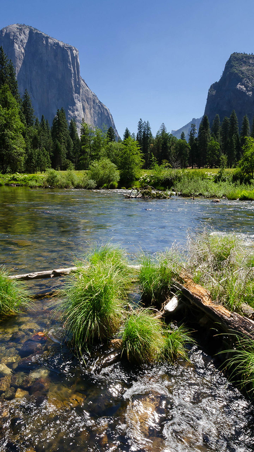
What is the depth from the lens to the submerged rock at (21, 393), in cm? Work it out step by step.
Edges: (15, 394), (29, 394)
True size parallel to the image plane ≈ 16.2 cm
Apparent size = 29 - 15 = 14 px
Focal length ≈ 240 px
Distance = focal length * true size / apparent size = 240 * 16.2 / 14 = 277.7 cm
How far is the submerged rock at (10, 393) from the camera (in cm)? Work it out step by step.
Edges: (10, 387), (10, 400)
True size parallel to the image plane ≈ 14.5 cm
Apparent size = 400 - 387 = 13 px
Distance = focal length * true size / apparent size = 240 * 14.5 / 13 = 267.7 cm
